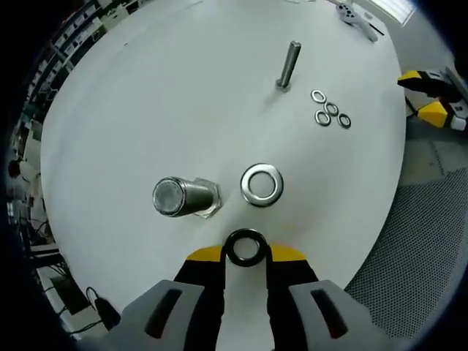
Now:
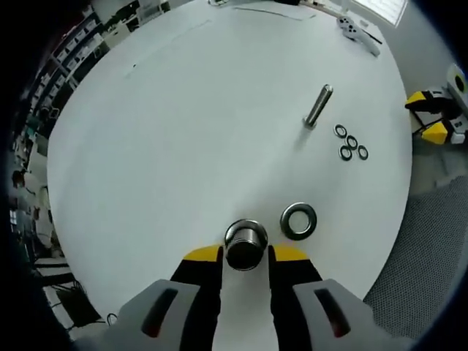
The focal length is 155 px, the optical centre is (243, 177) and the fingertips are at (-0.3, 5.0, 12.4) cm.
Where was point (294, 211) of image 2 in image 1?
[255, 173]
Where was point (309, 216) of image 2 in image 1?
[275, 181]
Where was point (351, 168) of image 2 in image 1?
[329, 135]
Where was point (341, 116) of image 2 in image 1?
[322, 84]
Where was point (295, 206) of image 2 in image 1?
[258, 168]
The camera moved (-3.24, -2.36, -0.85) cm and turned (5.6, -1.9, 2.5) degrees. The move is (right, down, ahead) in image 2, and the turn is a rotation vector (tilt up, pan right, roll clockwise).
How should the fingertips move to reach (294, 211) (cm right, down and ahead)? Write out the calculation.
Match in image 1: (255, 173)
Lens distortion: small
With the camera's turn undone = (255, 173) rotated by (-5.6, 1.9, -2.5) degrees = (260, 188)
Parallax in x = 260 - 294 = -34 px
Pixels from centre = 260 - 243 = 17 px
Depth = (focal length * move right - pixels from centre * move ahead) / parallax = (155 * (-3.24) - 17 * (-0.85)) / (-34) = (-502.2 - (-14.45)) / (-34) = -487.75 / (-34) = 14.3 cm
Right of the camera ~ 5.0 cm
Down from the camera ~ 3.3 cm
From the fingertips = (right, down, depth) - fingertips = (5.0, 3.3, 14.3) - (-0.3, 5.0, 12.4) = (5.3, -1.7, 1.9) cm
Between the fingers? no
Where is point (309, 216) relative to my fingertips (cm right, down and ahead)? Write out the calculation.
Match in image 1: (275, 181)
Lens distortion: too large to triangulate
Depth by eye ~ 13.8 cm
Right of the camera ~ 6.5 cm
Down from the camera ~ 3.8 cm
From the fingertips = (right, down, depth) - fingertips = (6.5, 3.8, 13.8) - (-0.3, 5.0, 12.4) = (6.8, -1.2, 1.4) cm
Between the fingers? no
